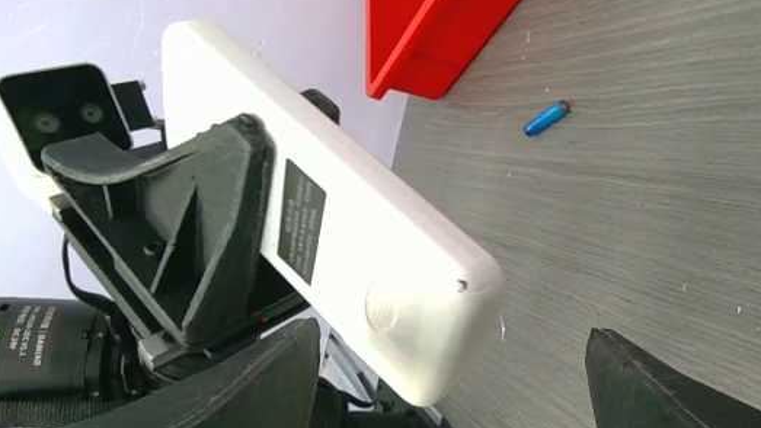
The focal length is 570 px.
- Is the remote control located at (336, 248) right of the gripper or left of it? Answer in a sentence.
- I'm going with left.
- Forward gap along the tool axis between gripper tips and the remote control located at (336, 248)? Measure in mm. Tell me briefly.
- The remote control located at (336, 248): 19 mm.
